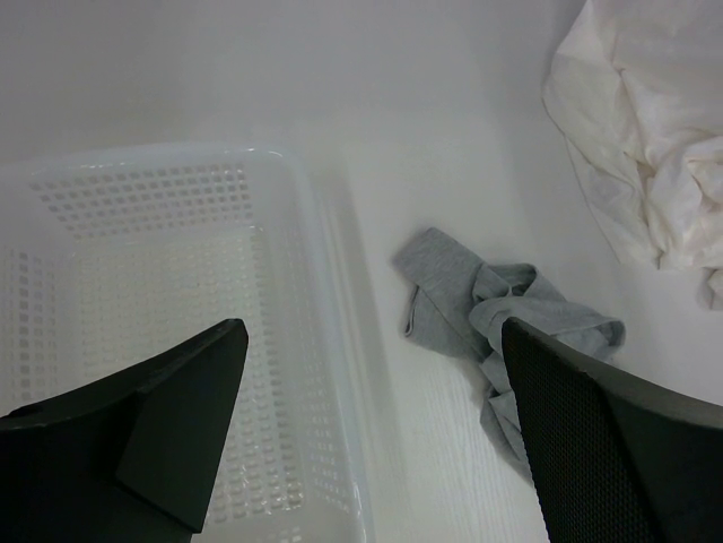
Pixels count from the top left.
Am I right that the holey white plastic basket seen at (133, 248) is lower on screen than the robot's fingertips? no
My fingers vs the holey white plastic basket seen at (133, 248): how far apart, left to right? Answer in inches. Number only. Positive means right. -8.9
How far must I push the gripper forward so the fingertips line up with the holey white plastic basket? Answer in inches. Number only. 8.0
